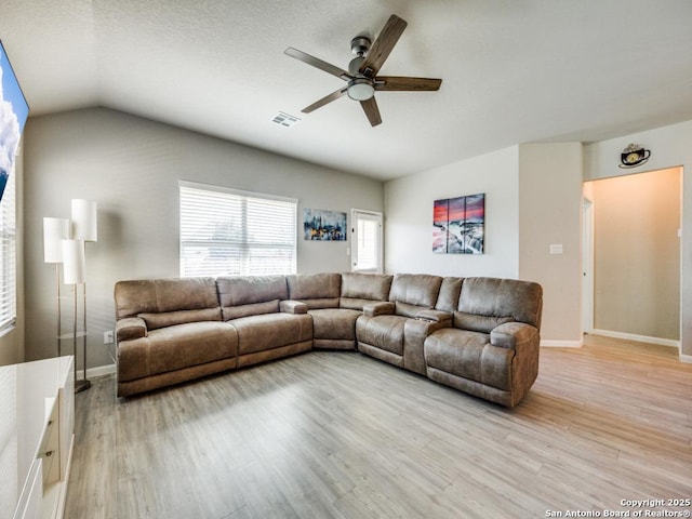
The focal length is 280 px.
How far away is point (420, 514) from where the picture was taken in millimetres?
1340

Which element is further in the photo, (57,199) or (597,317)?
(597,317)

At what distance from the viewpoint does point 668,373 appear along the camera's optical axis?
2.95m

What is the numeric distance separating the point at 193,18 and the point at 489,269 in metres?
4.45

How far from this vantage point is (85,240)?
8.66 feet

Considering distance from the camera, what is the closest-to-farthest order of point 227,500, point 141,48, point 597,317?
point 227,500 < point 141,48 < point 597,317

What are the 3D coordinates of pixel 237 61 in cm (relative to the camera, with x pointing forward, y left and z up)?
(226, 89, 162)

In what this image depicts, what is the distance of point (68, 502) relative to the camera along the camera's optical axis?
1393 millimetres

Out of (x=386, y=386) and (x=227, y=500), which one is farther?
(x=386, y=386)

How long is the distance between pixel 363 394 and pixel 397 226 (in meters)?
3.86

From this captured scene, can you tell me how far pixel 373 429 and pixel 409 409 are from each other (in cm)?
42

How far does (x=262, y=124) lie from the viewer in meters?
3.39

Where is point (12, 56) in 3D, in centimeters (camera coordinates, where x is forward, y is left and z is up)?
(195, 234, 142)

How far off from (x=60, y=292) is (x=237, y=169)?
7.89 feet

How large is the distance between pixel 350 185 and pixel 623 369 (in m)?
4.65

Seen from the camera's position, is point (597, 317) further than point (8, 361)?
Yes

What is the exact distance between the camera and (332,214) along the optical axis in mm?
5113

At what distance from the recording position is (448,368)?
99.7 inches

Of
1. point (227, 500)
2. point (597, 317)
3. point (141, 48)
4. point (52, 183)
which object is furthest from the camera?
point (597, 317)

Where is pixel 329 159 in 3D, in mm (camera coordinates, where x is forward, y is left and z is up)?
(4672, 283, 1688)

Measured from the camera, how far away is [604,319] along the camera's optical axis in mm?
4469

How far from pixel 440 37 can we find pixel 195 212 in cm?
329

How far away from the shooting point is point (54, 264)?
2.77m
